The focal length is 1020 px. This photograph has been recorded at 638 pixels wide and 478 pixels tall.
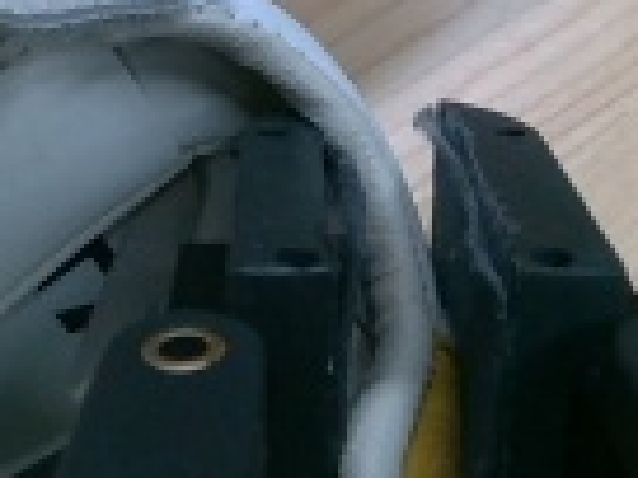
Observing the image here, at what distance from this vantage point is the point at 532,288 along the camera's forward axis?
78 millimetres

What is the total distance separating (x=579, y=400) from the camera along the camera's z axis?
0.260 feet

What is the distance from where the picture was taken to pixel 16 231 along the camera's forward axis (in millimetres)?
81

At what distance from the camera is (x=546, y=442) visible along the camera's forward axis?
0.267 ft

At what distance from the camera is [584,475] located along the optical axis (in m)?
0.080

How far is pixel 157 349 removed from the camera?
0.232ft

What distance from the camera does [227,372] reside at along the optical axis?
68 millimetres

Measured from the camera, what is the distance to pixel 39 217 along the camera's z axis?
0.082m
